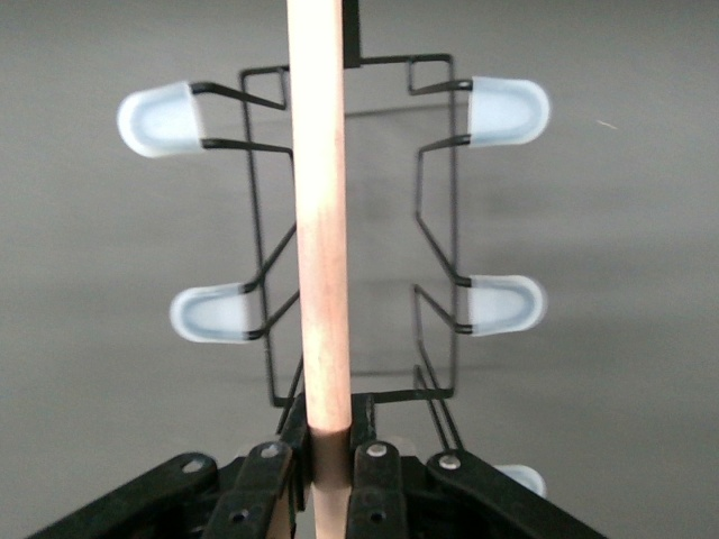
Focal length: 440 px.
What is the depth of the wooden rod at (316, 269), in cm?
12.2
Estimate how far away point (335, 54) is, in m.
0.109
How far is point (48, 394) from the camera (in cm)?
45.2
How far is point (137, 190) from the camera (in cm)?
39.6
